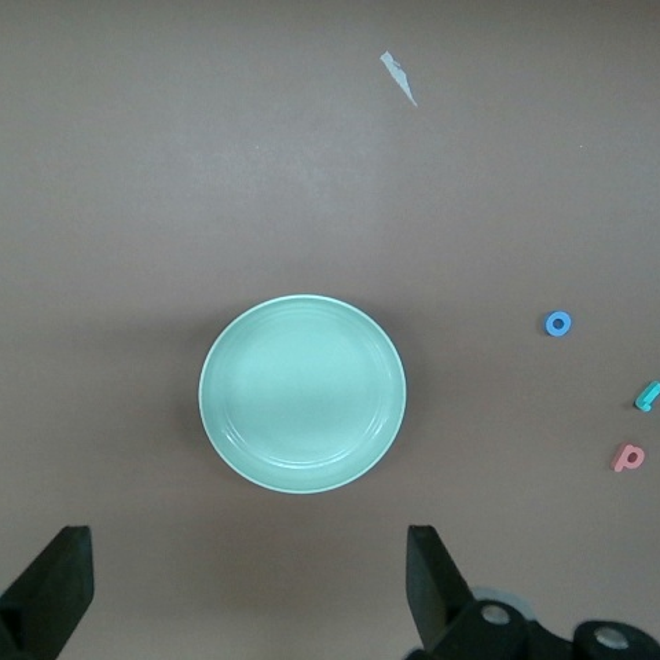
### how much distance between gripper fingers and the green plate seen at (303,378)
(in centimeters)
Around 36.7 cm, I'd say.

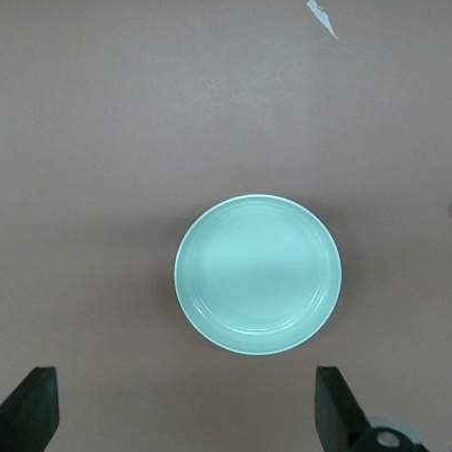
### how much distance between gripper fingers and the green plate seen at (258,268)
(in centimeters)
Around 38.2 cm, I'd say.

